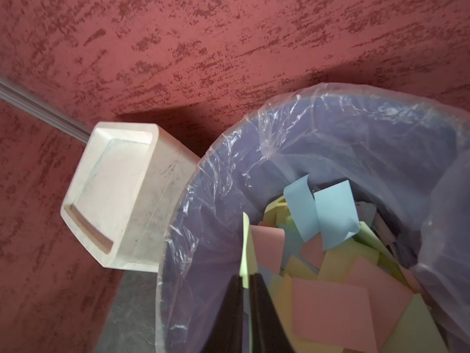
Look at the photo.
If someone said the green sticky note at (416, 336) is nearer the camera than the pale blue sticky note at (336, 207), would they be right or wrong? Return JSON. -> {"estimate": "right"}
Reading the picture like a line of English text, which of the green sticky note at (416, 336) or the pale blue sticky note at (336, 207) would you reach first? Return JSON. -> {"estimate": "the pale blue sticky note"}
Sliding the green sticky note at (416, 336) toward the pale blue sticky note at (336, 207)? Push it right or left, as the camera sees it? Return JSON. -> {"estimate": "left"}
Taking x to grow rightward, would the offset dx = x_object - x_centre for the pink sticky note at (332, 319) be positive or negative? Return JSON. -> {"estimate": "positive"}
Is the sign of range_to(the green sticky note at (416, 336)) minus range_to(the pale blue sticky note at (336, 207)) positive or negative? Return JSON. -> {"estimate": "negative"}
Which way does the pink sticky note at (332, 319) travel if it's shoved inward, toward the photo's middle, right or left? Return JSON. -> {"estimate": "left"}
